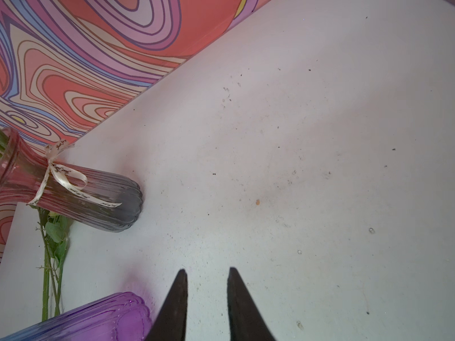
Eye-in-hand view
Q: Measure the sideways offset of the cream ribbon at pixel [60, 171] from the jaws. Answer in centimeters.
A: left by 19.3
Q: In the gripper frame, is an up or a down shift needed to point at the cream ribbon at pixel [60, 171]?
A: down
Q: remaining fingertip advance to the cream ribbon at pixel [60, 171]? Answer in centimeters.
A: 17.3
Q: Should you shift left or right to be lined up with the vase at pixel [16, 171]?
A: left
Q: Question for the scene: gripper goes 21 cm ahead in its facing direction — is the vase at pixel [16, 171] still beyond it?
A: No.
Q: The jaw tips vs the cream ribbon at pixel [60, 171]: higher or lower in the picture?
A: Lower.
